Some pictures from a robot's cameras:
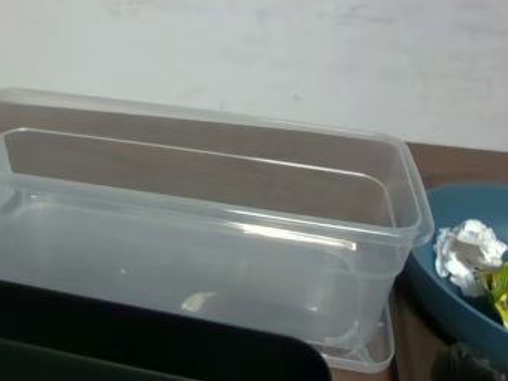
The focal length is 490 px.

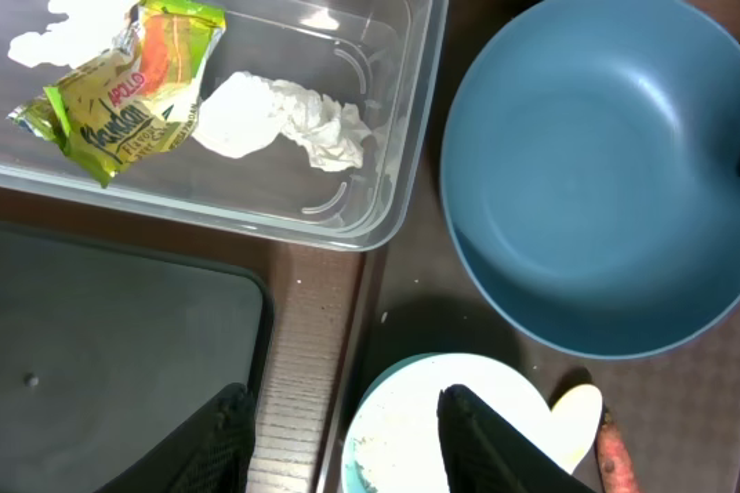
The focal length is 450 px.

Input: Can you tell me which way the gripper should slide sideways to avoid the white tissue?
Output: right
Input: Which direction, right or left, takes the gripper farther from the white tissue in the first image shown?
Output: left
